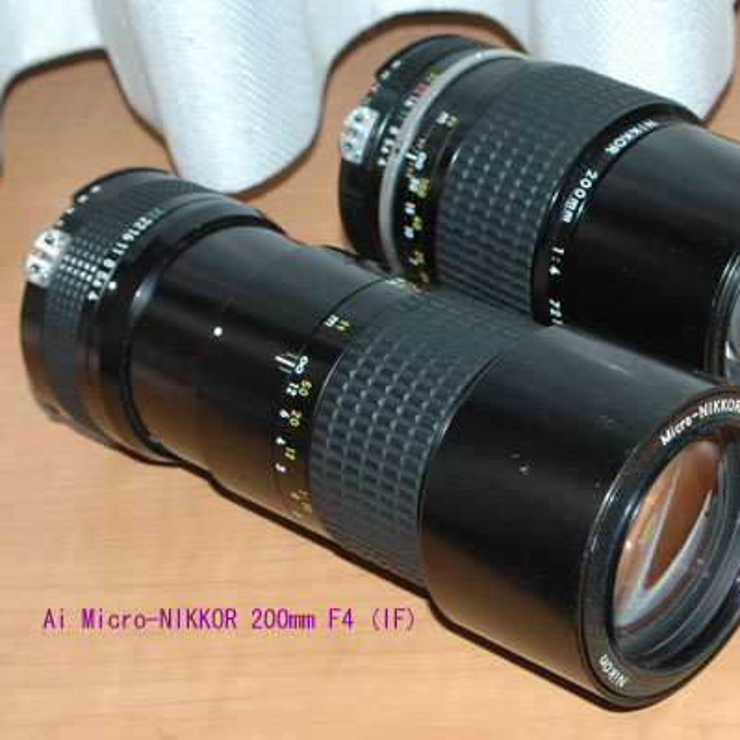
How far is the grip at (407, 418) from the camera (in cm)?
54.0
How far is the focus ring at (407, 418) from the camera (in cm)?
54.0
